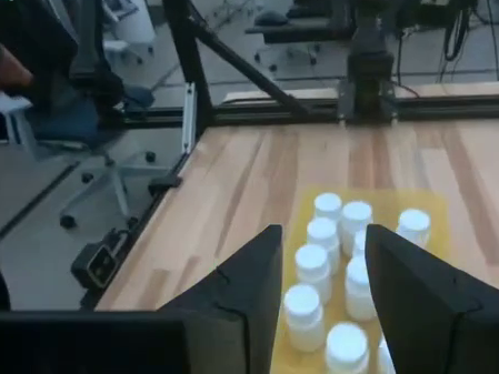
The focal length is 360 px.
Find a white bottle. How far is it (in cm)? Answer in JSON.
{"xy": [302, 307], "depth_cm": 35.3}
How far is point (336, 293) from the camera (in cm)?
44.1
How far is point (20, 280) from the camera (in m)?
1.591
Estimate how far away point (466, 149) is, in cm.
65.3
